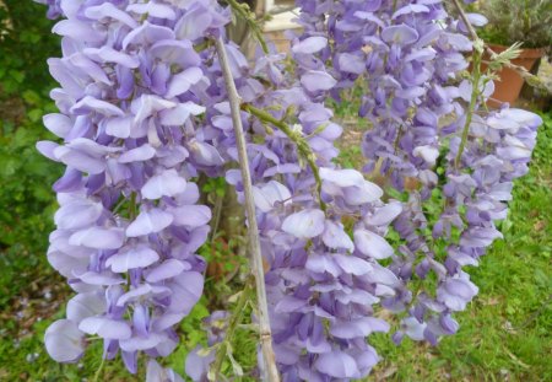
closer: the green stem @ (471, 103) or the lilac flower petal @ (98, 238): the lilac flower petal
the pale lilac petal @ (358, 327) depth value: 39.5 cm
the spot at pixel (191, 12) depth value: 35.4 cm
distance from camera to the spot at pixel (328, 15): 51.7 cm
